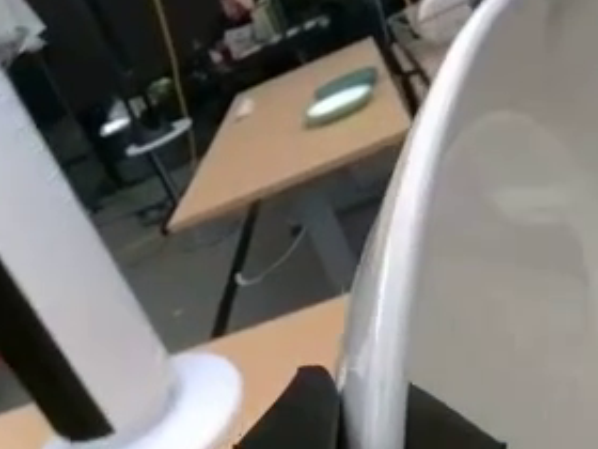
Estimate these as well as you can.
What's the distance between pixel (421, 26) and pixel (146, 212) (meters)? Straight line: 2.762 meters.
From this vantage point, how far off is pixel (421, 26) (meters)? 2.792 meters.
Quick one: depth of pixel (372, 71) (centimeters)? Roughly 258.8 centimeters from the viewpoint.
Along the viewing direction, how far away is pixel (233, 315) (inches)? About 118.4 inches.
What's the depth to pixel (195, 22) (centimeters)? It's 436.7 centimeters away.
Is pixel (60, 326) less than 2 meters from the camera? yes
